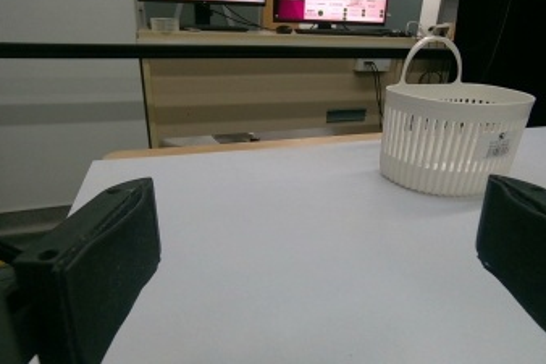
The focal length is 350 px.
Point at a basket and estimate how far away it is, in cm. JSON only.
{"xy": [454, 138], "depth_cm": 34.2}
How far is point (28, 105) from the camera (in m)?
1.230
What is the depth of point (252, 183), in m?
0.389
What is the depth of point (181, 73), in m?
1.384
